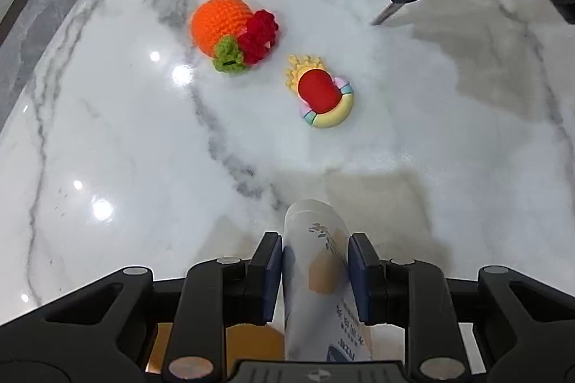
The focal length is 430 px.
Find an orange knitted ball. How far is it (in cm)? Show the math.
Position in the image: (221, 16)
Endpoints: (193, 40), (243, 1)
Size in the image = sqrt((243 - 193)**2 + (40 - 1)**2) = 63 px
Actual size ~ 4.0 cm
Depth = focal length * actual size / size in the image = 430 * 4.0 / 63 = 27.3 cm
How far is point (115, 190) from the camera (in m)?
0.28
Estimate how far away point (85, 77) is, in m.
0.30
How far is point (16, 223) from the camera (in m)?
0.29
